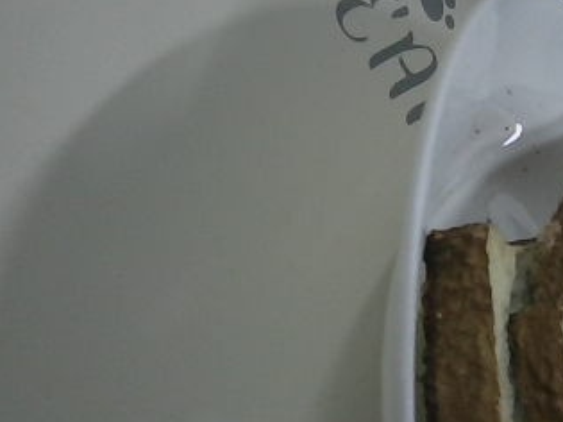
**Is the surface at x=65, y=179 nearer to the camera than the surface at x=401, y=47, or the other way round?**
surface at x=65, y=179

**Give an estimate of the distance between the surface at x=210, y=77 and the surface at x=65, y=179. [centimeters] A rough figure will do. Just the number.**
4

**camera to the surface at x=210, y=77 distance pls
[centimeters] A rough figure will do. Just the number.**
19

